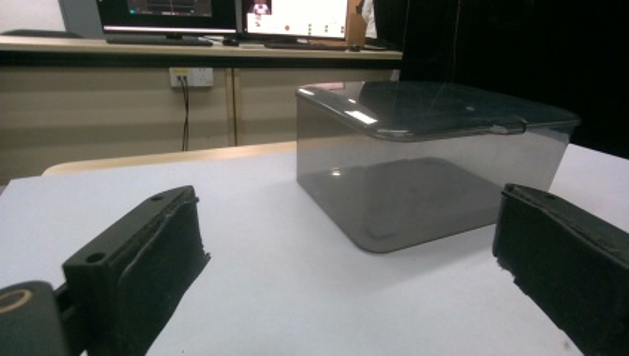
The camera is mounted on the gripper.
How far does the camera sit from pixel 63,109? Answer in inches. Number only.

47.2

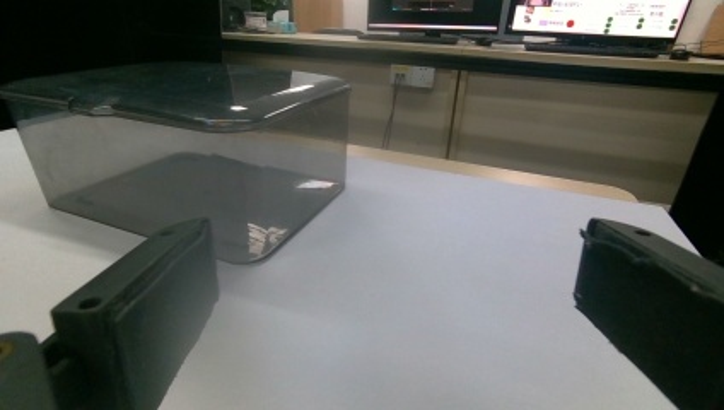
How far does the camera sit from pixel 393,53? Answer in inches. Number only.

48.2

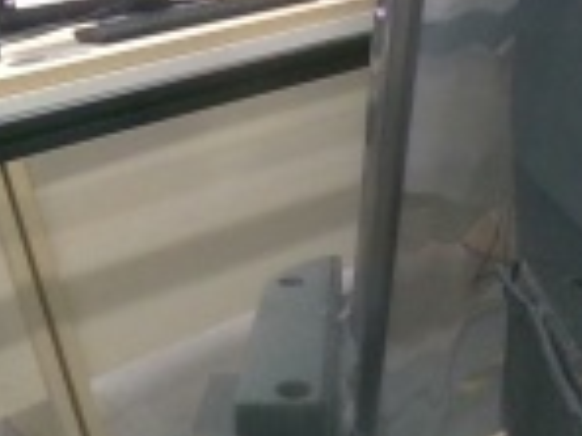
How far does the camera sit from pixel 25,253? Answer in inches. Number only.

50.3

